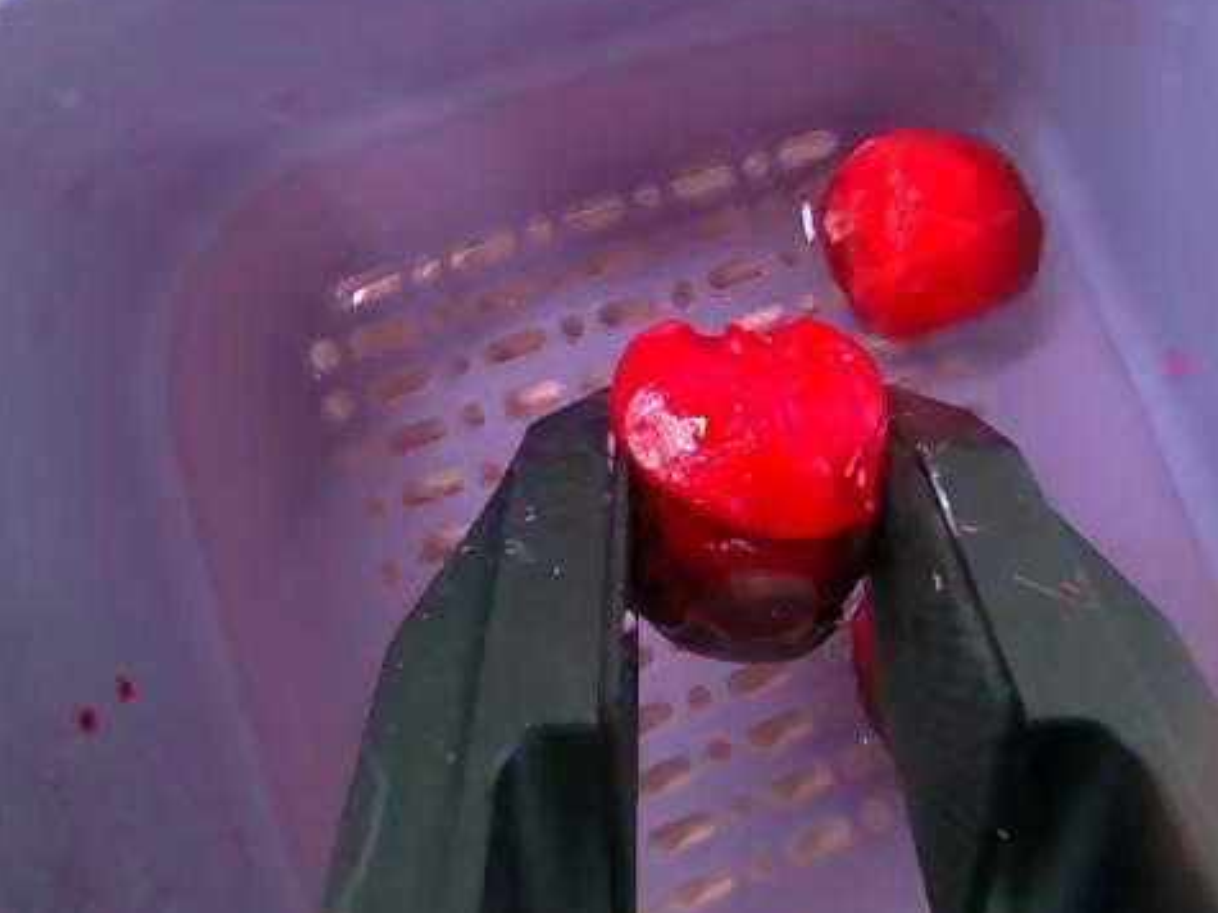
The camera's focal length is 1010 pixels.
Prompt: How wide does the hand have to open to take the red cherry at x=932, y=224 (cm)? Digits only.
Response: 2.8

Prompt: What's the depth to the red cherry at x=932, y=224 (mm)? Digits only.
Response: 132

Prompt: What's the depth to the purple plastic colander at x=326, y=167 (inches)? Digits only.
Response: 5.4

